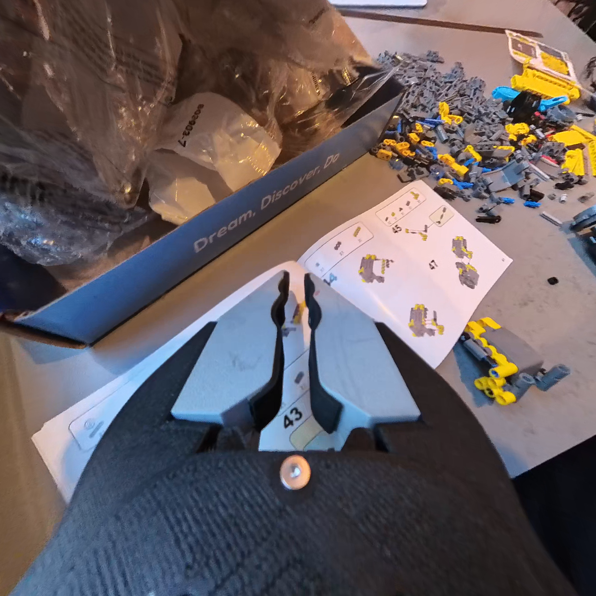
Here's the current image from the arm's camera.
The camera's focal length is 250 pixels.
Question: Could you estimate how far the point at (514,198) is from the camera, in mm? Use a full sentence.
Answer: In this image, the depth of the point at (514,198) is roughly 285 millimetres.

Question: If I drew a straight line from the point at (58,396) to the point at (235,111), how long would it be, in mm? Use a full sentence.
Answer: The distance from the point at (58,396) to the point at (235,111) is 195 millimetres.

Question: Which lies at a shorter distance from the camera: the point at (35,549) or the point at (218,377)? Use a full sentence.
Answer: Comparing the point at (35,549) and the point at (218,377), the smaller distance from the camera belongs to the point at (218,377).

Question: I want to know how far the point at (35,549) is from the point at (514,198). Use mm. Use a full sentence.
Answer: A straight line from the point at (35,549) to the point at (514,198) would be 469 millimetres long.

Question: Distance from the point at (61,71) to the point at (218,377), in mm? Use a full sentence.
Answer: From the point at (218,377) to the point at (61,71) it is 123 millimetres.

Question: Could you figure out which of the point at (235,111) and the point at (503,215) is farther away? Use a full sentence.
Answer: Between the point at (503,215) and the point at (235,111), the one that lies farther from the camera is the point at (503,215).

